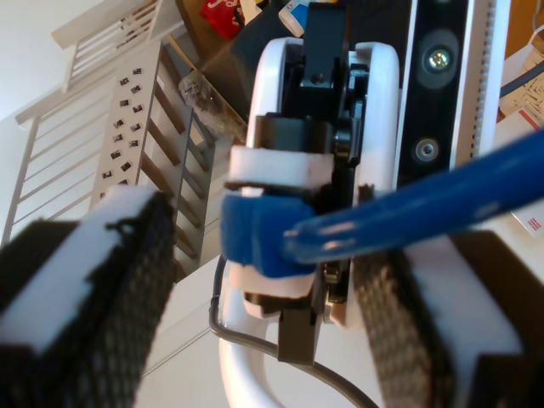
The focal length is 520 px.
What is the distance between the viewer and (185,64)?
4.284 meters

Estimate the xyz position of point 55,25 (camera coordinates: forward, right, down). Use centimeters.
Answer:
(397.2, -169.4, -134.3)

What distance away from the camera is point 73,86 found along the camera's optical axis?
4.491 metres

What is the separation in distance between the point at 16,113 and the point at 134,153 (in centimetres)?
123.1

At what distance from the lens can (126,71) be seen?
14.028 ft

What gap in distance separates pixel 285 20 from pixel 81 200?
298.5 cm

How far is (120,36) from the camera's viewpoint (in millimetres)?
4205

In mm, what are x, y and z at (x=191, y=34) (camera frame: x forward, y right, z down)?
(3967, -660, -1279)

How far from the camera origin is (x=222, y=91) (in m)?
3.953

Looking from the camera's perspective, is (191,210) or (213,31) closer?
(213,31)

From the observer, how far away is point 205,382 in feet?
6.044

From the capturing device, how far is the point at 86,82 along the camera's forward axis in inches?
176.38

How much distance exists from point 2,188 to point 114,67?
141.8 cm

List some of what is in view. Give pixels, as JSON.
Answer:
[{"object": "cable", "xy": [425, 205]}]

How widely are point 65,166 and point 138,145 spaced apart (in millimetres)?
727

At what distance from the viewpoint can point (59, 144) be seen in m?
4.458
